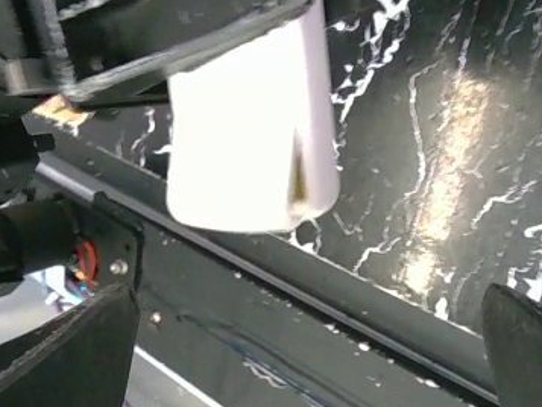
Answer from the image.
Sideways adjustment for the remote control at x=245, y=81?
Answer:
Left: 1.8 centimetres
